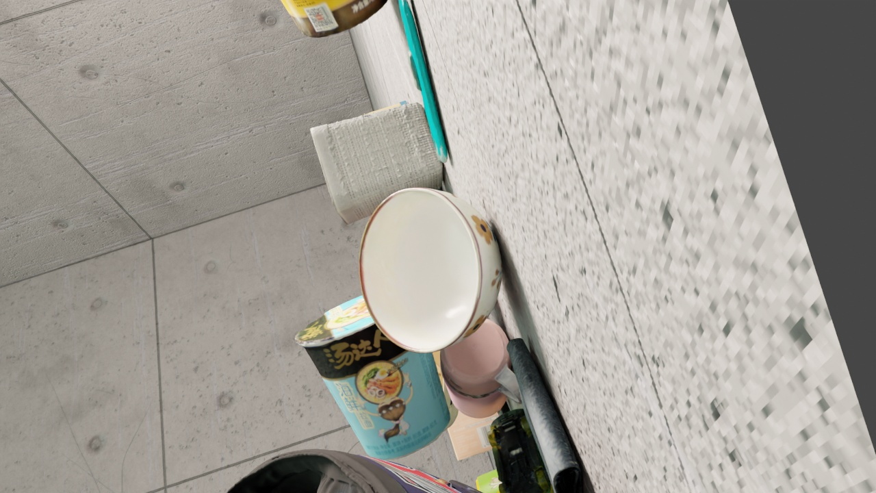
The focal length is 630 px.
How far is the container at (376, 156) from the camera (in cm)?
65.0
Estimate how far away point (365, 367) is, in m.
0.473
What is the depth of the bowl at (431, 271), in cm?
44.9
